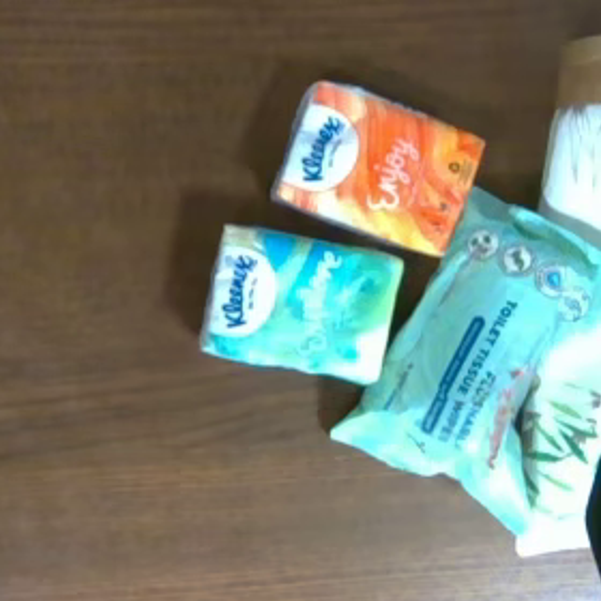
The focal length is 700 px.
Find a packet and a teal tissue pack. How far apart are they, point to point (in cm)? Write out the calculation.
Packet: at (380, 168), depth ≈ 28.3 cm
Teal tissue pack: at (529, 286), depth ≈ 27.2 cm
Gap across the image ≈ 7.3 cm
Depth gap = 28.3 - 27.2 = 1.1 cm
Distance = sqrt(gap across the image^2 + depth gap^2) = sqrt(7.3^2 + 1.1^2) = 7.4 cm
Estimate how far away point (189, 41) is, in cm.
30.9
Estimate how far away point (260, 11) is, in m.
0.311
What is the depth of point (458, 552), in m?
0.305
